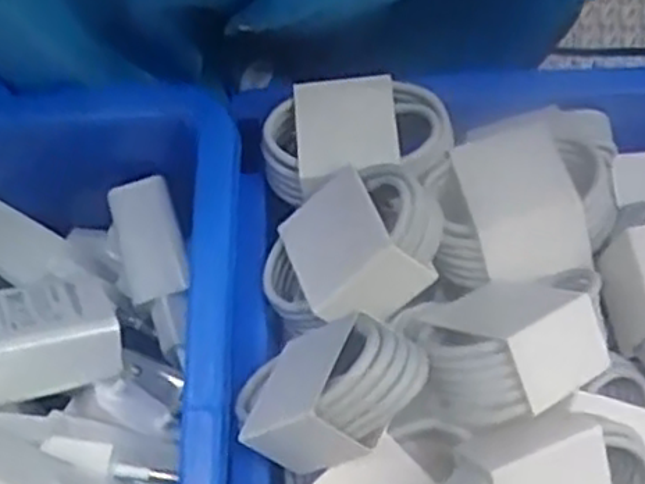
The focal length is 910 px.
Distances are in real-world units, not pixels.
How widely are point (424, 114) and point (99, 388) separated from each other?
14.3cm

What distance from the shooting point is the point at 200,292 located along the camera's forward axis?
284 millimetres

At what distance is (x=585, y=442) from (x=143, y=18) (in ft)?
0.631

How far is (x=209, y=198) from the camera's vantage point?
29.6cm

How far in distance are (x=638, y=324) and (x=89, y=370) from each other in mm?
173

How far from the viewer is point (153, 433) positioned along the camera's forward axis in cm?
29.6

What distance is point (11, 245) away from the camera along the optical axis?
0.336 m

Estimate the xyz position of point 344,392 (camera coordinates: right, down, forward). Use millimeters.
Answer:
(6, 41, 245)

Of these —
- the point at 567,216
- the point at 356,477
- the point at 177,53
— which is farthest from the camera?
the point at 177,53

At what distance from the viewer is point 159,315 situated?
12.51 inches

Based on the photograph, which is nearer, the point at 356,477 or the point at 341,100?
the point at 356,477

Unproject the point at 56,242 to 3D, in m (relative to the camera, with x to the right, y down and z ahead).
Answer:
(-0.096, 0.000, 0.330)

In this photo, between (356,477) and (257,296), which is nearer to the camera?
(356,477)

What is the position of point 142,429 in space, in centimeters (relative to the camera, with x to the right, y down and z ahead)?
(-5.8, 6.0, 29.4)

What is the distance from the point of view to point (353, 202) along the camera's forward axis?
0.969 ft

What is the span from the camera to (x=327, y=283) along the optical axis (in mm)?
289

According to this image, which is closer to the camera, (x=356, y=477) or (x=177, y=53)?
(x=356, y=477)

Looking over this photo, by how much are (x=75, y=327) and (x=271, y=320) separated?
2.52 inches

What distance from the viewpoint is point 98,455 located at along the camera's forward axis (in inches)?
10.03

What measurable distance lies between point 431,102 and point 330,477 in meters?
0.135

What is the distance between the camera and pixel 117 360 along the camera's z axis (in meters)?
0.291

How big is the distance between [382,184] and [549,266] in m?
0.062

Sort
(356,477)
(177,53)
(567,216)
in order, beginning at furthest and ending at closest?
(177,53)
(567,216)
(356,477)
